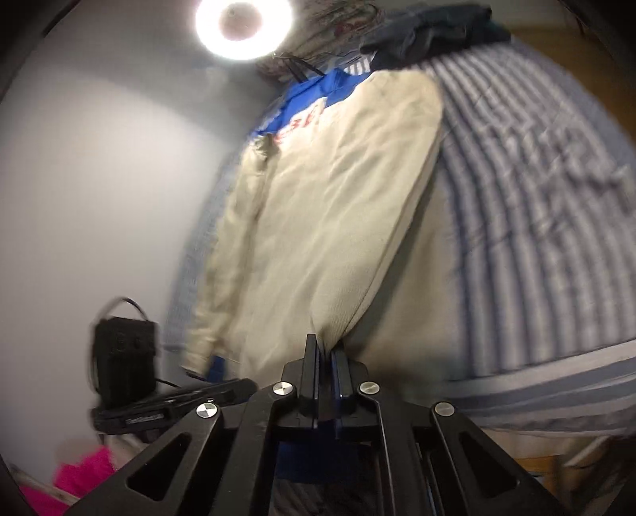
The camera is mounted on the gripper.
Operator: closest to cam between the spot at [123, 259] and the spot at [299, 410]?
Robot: spot at [299, 410]
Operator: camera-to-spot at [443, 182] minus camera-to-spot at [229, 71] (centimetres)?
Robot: -65.8
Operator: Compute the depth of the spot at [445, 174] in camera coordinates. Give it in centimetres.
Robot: 21.1
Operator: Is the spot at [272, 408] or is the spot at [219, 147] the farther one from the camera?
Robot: spot at [219, 147]
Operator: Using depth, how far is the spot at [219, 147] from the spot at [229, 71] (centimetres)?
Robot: 54.0
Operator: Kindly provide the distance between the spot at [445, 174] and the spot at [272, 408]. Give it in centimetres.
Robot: 24.7
